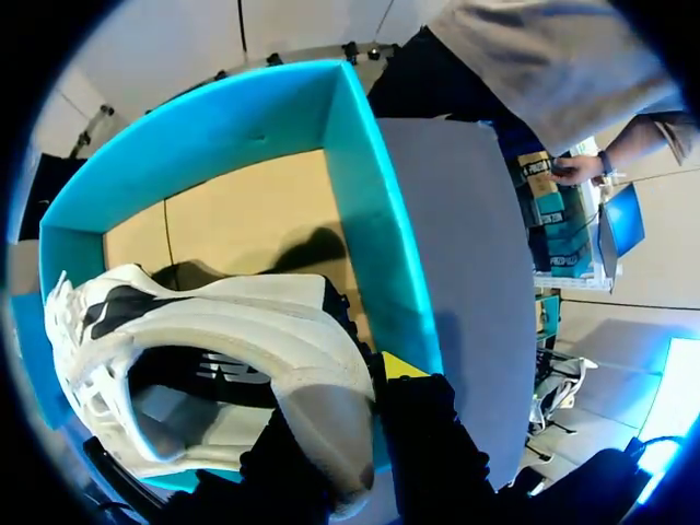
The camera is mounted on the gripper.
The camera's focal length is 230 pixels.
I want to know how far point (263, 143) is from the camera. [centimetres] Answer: 19.1 cm or so.
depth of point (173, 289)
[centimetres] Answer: Roughly 20.0 cm from the viewpoint.
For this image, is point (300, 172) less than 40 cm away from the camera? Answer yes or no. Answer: Yes.
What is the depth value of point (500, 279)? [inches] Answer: 12.6 in or so.
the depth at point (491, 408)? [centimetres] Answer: I'd estimate 32.5 cm.
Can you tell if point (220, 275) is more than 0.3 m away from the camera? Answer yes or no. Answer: No.
